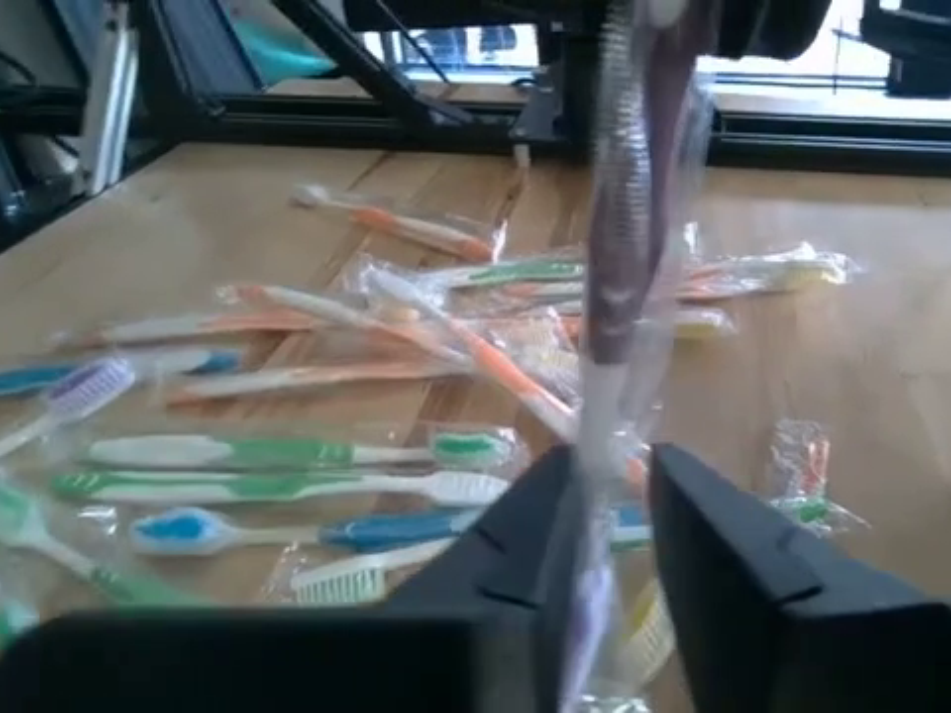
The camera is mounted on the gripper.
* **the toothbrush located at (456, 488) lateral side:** Left.
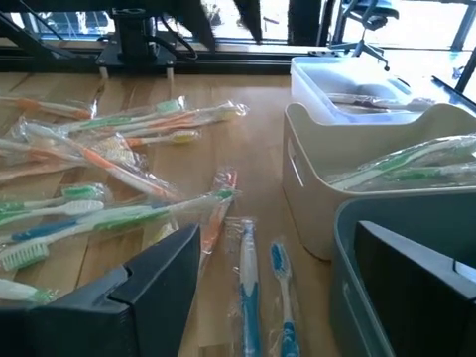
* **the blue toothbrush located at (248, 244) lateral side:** Left.
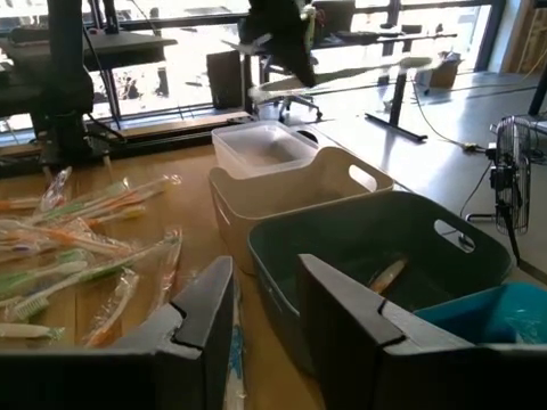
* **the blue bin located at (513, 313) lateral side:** Right.
